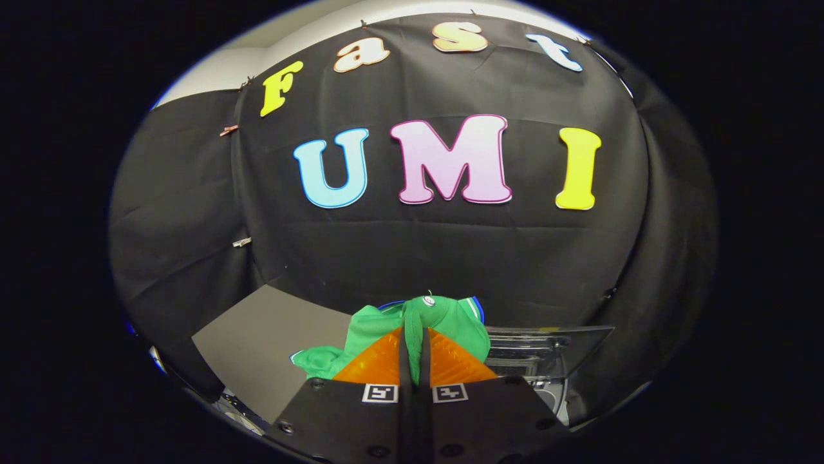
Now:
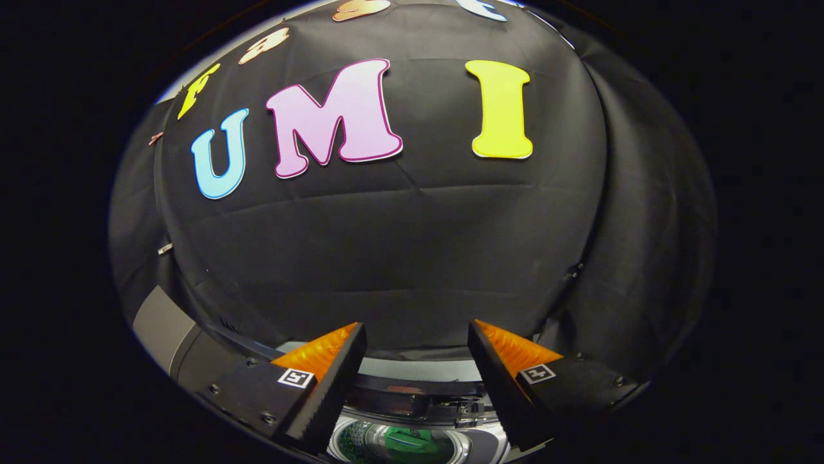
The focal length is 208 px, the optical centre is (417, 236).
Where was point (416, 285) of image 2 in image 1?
[497, 296]
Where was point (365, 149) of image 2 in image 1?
[484, 194]
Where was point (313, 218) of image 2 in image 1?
[429, 239]
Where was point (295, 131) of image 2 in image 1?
[423, 166]
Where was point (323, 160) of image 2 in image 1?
[447, 196]
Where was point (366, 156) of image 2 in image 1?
[484, 199]
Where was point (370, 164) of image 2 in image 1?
[485, 205]
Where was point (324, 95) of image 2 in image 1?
[451, 140]
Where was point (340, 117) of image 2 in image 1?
[466, 164]
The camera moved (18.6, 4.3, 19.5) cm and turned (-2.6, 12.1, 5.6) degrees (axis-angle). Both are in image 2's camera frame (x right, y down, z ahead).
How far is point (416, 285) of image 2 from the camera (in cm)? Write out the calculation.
In image 1: (497, 296)
Lens distortion: too large to triangulate
Depth ≈ 64.8 cm
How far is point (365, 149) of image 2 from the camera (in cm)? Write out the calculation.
In image 1: (484, 194)
Lens distortion: too large to triangulate
Depth ≈ 45.8 cm
